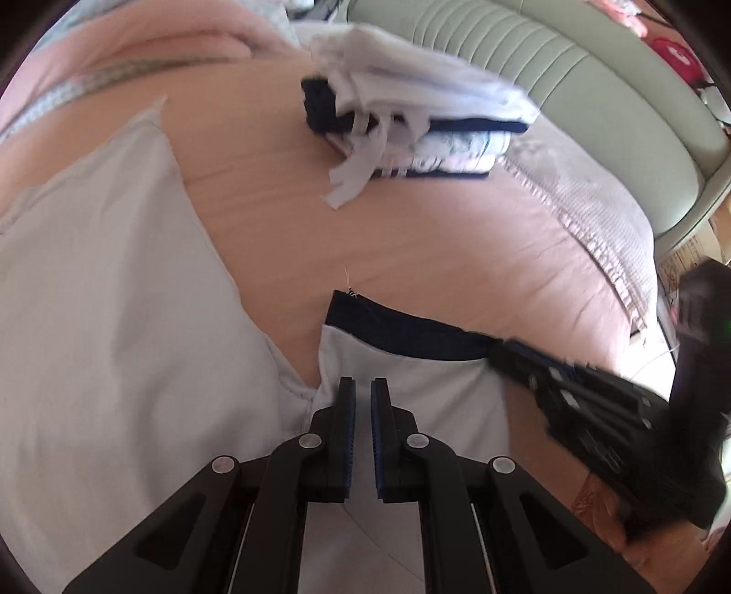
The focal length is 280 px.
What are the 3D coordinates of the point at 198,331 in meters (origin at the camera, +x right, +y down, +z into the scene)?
(-0.068, 0.008, 0.103)

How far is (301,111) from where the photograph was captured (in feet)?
0.868

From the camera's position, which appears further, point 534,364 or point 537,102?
point 537,102

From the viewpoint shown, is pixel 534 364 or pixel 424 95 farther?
pixel 424 95

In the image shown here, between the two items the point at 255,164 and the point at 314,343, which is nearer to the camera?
the point at 314,343

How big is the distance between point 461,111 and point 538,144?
0.999 feet

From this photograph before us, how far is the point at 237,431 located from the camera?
91 mm

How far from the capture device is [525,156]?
33.1 centimetres

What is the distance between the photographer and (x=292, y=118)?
0.249m

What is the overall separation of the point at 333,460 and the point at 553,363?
0.446ft

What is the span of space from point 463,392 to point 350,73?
21.9 cm

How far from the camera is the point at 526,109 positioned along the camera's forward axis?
0.184 m

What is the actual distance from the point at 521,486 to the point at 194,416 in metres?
0.106

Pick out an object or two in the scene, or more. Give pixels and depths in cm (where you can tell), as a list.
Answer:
- pink bed [411,229]: 20.3 cm
- navy cuff [402,334]: 15.1 cm
- headboard [526,60]

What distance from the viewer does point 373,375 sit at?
13.6 cm

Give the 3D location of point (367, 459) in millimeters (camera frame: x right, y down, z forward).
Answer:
(3, 65, 113)

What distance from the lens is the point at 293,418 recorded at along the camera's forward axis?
0.368 feet

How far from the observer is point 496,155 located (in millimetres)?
255
